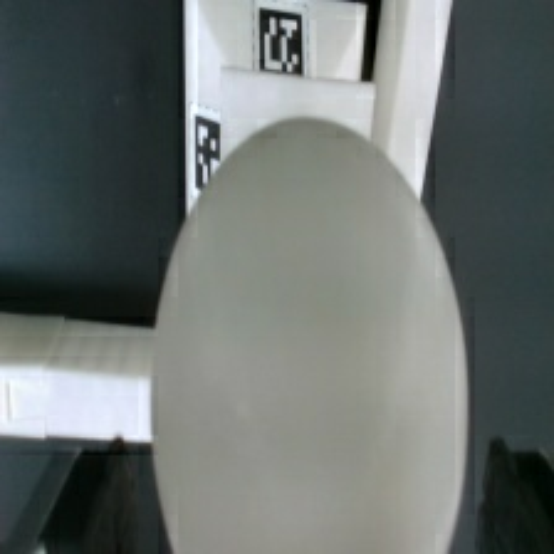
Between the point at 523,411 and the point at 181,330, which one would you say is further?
the point at 523,411

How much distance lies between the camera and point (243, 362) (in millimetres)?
75

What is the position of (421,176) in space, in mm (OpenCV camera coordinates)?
(68, -26, 190)

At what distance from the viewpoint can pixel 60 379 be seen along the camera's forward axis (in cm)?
18.4

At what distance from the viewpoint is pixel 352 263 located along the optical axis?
0.077 metres

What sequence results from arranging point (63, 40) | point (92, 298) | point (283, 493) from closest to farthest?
point (283, 493) < point (63, 40) < point (92, 298)

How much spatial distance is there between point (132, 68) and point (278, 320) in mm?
145

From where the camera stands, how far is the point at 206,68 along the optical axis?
180 mm

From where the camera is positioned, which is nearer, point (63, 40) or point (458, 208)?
point (63, 40)

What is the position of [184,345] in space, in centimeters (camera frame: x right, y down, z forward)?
(-1.9, 0.8, 7.5)

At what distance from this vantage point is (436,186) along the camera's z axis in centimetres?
22.9

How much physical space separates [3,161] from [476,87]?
0.806 feet

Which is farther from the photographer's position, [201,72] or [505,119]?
[505,119]

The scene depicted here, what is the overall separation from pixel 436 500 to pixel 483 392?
21.9cm

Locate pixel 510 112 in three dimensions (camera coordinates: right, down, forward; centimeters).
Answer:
(13.2, -5.2, 22.6)

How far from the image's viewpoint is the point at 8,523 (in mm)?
228

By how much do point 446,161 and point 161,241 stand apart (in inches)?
6.38

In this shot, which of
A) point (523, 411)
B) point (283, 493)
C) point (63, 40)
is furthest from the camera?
point (523, 411)

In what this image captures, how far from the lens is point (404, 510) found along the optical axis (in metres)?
0.074

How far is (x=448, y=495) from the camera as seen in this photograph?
0.252ft

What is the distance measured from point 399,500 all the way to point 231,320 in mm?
37

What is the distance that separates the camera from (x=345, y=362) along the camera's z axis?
76 mm
